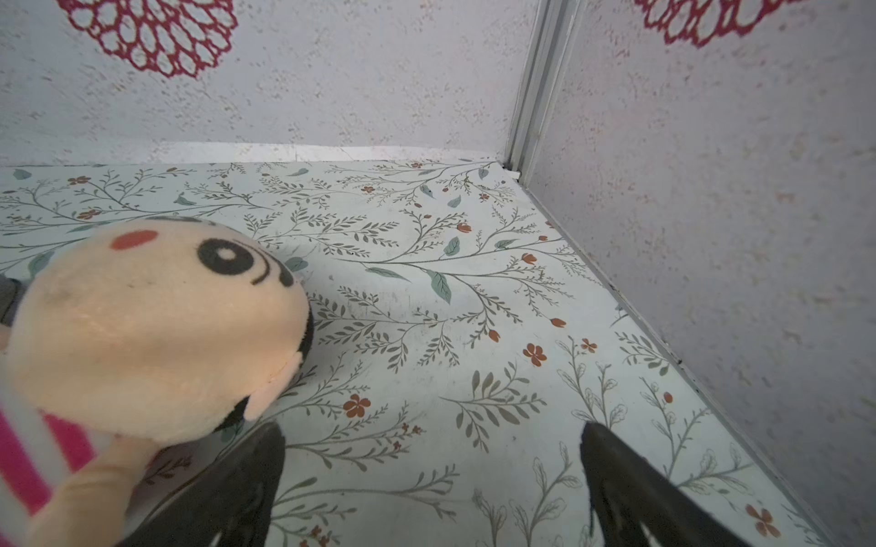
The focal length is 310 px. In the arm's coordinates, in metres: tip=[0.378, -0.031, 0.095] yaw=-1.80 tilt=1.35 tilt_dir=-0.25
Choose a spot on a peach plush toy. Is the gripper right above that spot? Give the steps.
Peach plush toy: at (162, 333)
Going straight down, the gripper lands at: (424, 526)
Error right in the image ≈ -0.106 m
Error up in the image ≈ 0.034 m
Image right, in the arm's axes = (cos(yaw), sin(yaw)) = (cos(-1.80), sin(-1.80)) = (-0.227, -0.974)
Image up, in the arm's axes = (-sin(yaw), cos(yaw)) = (0.974, -0.227)
Move = error right * image right + error up * image up = -0.106 * (-0.227, -0.974) + 0.034 * (0.974, -0.227) = (0.057, 0.096) m
Goal = tip + move = (0.378, -0.031) + (0.057, 0.096) = (0.435, 0.065) m
Distance to move = sqrt(0.057^2 + 0.096^2) = 0.112 m
Lined up (within 0.02 m)? 0.112 >= 0.02, so no
